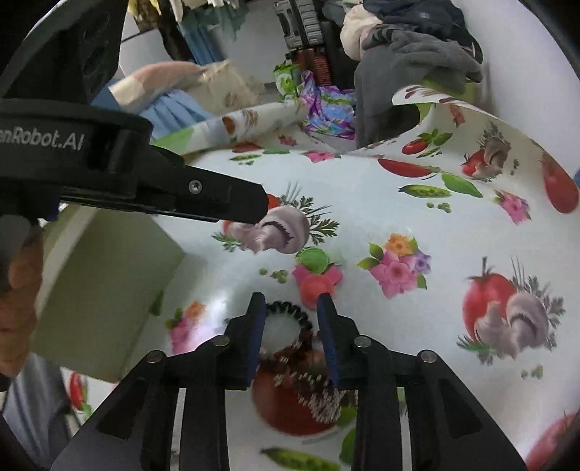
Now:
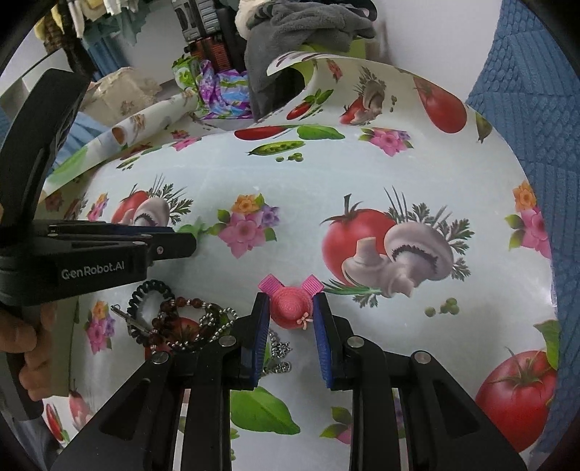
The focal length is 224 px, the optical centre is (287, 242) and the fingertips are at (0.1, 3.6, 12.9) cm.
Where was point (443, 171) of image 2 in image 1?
[551, 248]
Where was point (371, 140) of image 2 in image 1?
[502, 204]
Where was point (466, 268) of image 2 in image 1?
[554, 341]
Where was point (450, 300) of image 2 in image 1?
[539, 366]
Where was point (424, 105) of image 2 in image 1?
[544, 179]
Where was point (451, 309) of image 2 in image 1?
[538, 375]
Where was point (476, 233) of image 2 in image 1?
[566, 312]
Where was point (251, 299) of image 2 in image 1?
[396, 342]
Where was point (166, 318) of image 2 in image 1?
[301, 347]
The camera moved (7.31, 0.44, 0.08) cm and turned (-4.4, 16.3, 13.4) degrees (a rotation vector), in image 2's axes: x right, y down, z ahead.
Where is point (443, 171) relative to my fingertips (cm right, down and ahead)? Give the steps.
Match in image 1: (551, 248)
Lens distortion: too large to triangulate
Depth by eye ≈ 15.7 cm
Right of the camera ≈ 13.9 cm
Down from the camera ≈ -6.3 cm
From the fingertips = (right, down, depth) − fingertips = (13.9, -6.3, 15.7) − (0.1, 3.6, 12.9) = (13.8, -9.9, 2.8) cm
If I closed now, would that point be between the fingertips? no
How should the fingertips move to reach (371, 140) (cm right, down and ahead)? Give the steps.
Match in image 1: (502, 204)
Lens distortion: too large to triangulate
Depth by eye ≈ 19.6 cm
Right of the camera ≈ 8.4 cm
Down from the camera ≈ -10.1 cm
From the fingertips = (right, down, depth) − fingertips = (8.4, -10.1, 19.6) − (0.1, 3.6, 12.9) = (8.3, -13.7, 6.7) cm
If I closed now, would that point be between the fingertips? no
